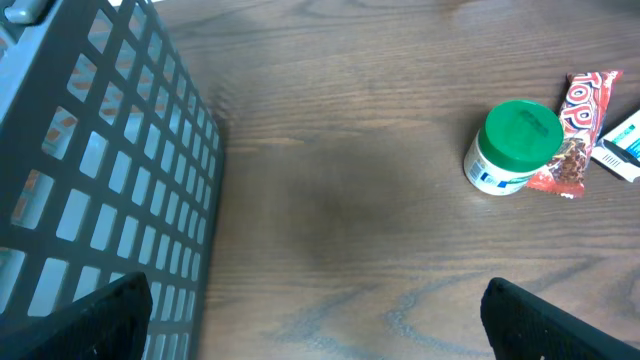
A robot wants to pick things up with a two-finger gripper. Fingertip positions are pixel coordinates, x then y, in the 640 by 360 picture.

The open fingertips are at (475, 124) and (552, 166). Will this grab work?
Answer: Yes

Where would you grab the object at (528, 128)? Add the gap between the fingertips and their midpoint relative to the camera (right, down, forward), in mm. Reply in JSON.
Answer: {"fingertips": [[471, 123], [554, 171]], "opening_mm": 88, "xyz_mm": [184, -33, 316]}

